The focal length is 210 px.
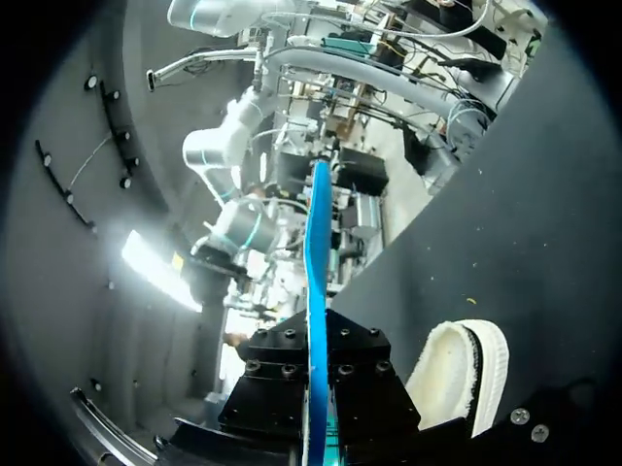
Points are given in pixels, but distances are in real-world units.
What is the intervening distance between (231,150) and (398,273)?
510mm

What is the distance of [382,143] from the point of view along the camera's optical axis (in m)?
2.325

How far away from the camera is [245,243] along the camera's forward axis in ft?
1.664

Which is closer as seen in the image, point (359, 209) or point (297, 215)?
point (359, 209)

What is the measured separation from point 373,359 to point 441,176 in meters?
0.987

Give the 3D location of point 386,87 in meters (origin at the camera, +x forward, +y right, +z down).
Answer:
(0.640, 0.285, -0.619)

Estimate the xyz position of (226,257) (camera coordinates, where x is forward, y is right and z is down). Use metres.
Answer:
(0.358, -0.168, 0.036)

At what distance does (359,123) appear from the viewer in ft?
11.712

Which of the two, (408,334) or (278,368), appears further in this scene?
(408,334)

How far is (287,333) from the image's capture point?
8.1cm

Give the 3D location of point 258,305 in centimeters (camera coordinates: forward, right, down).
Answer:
(150.5, -46.0, 52.2)

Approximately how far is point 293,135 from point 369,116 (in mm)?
4065

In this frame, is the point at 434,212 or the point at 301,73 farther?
the point at 301,73

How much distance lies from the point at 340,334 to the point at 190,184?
3.670 m

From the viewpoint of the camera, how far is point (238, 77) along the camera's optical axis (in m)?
3.041

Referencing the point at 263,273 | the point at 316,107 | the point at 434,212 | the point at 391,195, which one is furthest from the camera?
the point at 316,107

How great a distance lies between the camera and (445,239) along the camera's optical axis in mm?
219

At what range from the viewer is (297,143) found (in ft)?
15.179

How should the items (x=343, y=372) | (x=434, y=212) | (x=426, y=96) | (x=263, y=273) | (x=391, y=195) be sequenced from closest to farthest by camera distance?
(x=343, y=372)
(x=434, y=212)
(x=426, y=96)
(x=391, y=195)
(x=263, y=273)

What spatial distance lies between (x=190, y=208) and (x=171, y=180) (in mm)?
736

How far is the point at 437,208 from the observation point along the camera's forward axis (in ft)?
0.799

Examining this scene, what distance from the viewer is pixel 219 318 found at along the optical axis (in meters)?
4.427

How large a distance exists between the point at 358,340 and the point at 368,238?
2.111m
